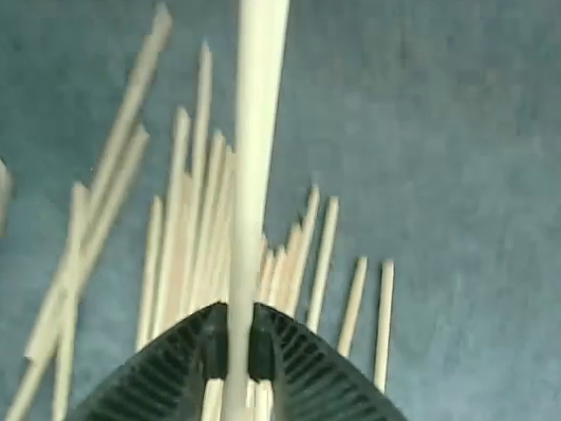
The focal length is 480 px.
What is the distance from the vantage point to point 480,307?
271 millimetres

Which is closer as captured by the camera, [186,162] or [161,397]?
[161,397]

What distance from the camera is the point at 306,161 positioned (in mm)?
273

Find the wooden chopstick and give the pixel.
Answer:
(262, 95)

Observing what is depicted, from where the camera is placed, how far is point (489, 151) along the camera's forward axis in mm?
287

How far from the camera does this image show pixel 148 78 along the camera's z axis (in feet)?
0.879

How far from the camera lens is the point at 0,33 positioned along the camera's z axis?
0.259 m

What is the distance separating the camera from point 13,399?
0.772ft

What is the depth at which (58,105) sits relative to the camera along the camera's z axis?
0.852ft

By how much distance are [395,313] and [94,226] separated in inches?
6.72

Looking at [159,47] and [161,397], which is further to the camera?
[159,47]

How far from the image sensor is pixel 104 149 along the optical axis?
0.260m

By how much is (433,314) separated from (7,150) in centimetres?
24.8

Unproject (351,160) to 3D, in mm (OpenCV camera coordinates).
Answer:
(41, -29, 276)

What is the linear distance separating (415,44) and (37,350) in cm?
27.1

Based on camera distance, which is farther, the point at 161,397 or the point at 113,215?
the point at 113,215

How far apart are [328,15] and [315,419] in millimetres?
252

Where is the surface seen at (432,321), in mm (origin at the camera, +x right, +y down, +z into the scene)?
(85, 62, 267)
